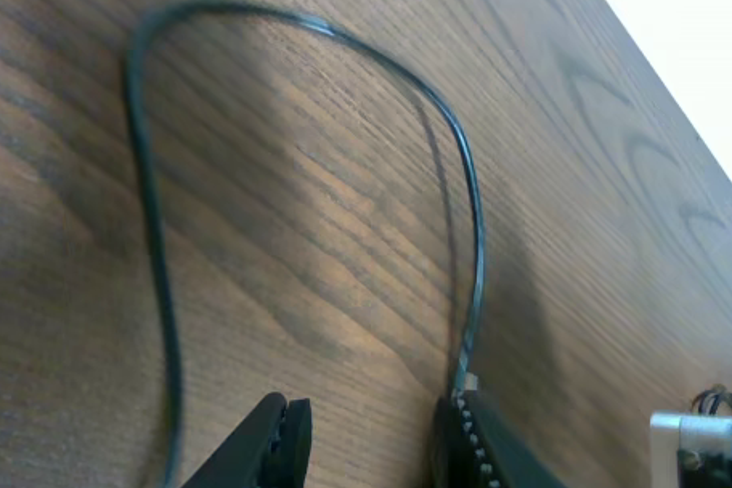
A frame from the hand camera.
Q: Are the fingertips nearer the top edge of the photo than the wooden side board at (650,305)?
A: No.
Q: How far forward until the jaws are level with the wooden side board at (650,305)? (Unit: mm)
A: Around 262 mm.
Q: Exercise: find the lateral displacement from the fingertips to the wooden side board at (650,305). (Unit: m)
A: 0.210 m to the right.
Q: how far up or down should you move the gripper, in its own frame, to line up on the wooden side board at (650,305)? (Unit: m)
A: 0.149 m down.
